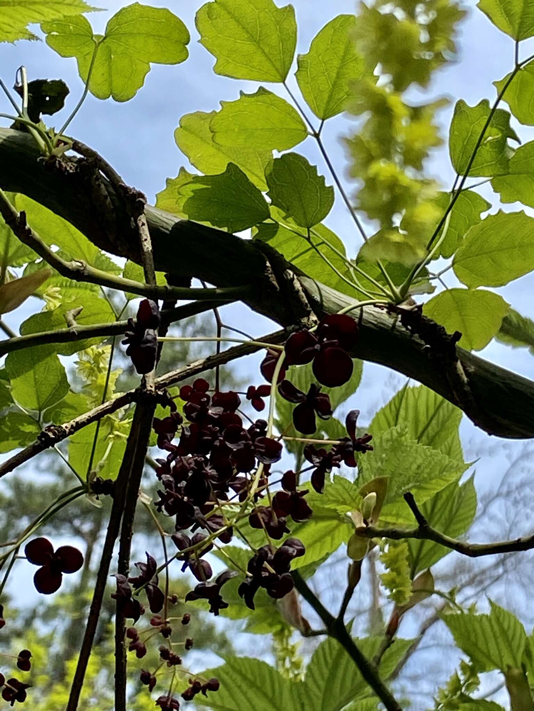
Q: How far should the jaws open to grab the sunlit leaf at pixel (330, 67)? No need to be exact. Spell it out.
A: thirty-two millimetres
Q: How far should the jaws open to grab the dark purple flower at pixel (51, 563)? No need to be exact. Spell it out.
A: twenty-two millimetres
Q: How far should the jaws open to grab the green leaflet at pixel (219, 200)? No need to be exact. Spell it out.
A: thirty-one millimetres
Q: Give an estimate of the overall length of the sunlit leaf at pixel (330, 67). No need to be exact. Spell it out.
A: fifty-one millimetres
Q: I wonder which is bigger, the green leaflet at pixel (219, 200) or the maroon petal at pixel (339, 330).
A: the green leaflet
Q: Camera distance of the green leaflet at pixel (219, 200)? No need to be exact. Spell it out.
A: four hundred ninety-one millimetres
